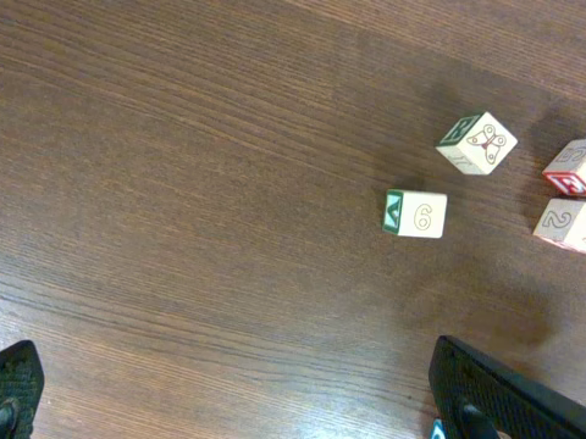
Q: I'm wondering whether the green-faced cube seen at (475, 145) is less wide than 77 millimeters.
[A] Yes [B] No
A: [A]
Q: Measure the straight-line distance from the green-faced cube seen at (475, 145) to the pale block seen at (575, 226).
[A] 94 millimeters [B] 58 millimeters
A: [A]
